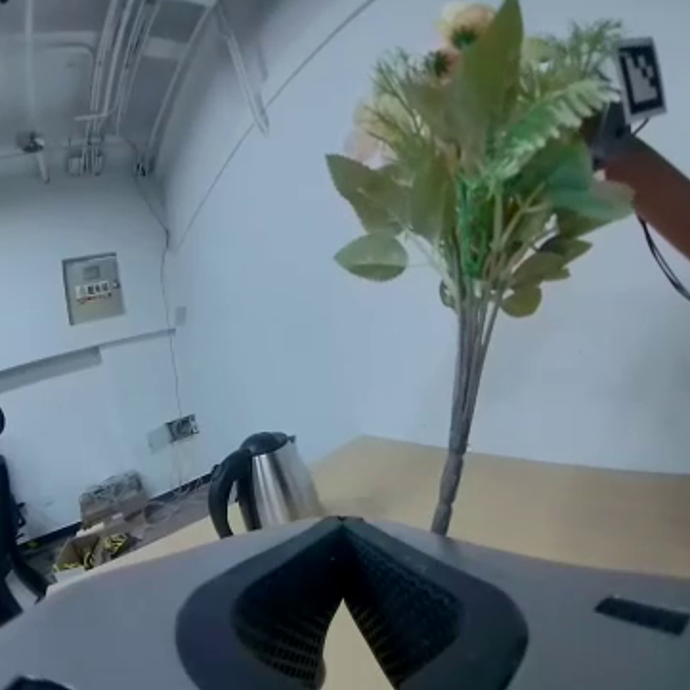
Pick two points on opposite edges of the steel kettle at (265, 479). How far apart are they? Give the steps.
Actual span ≈ 16.9 cm
Endpoints: (209, 493), (306, 470)
Span in the image = √((306 - 209)² + (493 - 470)²) = 100 px
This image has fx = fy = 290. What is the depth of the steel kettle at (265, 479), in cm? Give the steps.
Distance from the camera = focal length × actual span / span in the image = 290 × 16.9 / 100 = 49.0 cm
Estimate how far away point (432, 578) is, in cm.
6.5
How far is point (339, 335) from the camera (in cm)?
95.7
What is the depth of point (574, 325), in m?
0.461
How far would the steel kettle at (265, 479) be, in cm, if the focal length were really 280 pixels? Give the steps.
Distance from the camera = focal length × actual span / span in the image = 280 × 16.9 / 100 = 47.3 cm
